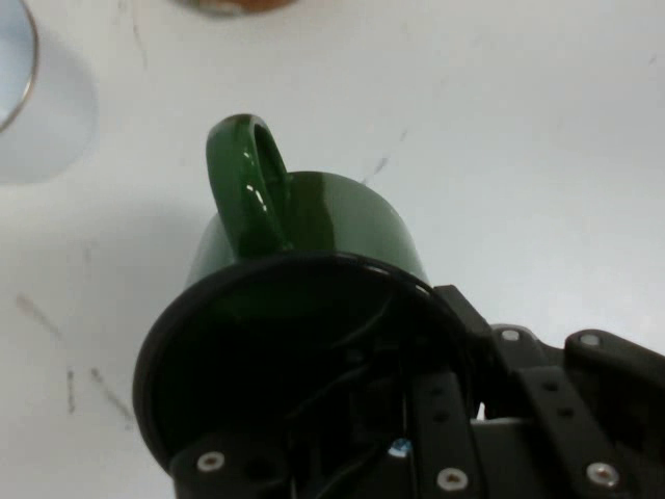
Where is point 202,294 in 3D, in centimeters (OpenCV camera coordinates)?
(-2.9, 1.0, 14.0)

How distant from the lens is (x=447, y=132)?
40.2 centimetres

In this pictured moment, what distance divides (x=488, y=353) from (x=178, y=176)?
28.9cm

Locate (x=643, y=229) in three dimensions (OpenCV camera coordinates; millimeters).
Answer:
(194, -12, 396)

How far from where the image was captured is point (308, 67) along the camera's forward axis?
0.403 m

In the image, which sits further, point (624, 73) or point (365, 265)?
point (624, 73)

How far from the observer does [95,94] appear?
39.6 centimetres

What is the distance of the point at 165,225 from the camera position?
1.292 ft

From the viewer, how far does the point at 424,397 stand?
0.120 meters

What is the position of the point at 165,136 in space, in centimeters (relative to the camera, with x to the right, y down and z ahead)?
(-10.5, -7.1, 39.7)

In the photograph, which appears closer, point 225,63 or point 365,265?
point 365,265

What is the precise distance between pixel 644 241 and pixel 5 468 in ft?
1.355

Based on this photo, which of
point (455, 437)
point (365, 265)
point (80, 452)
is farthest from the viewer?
point (80, 452)

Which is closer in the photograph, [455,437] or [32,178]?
[455,437]

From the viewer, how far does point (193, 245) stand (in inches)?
15.42

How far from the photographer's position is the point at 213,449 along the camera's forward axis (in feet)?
0.376

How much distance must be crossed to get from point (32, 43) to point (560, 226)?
0.321 metres

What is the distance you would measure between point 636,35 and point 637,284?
0.160 m

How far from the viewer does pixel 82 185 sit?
39.3 centimetres

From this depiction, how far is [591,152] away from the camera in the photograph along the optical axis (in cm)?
40.1

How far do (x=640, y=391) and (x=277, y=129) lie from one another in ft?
0.990

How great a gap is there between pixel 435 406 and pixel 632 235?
0.328 meters

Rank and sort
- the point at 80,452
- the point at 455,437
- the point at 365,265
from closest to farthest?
the point at 455,437, the point at 365,265, the point at 80,452
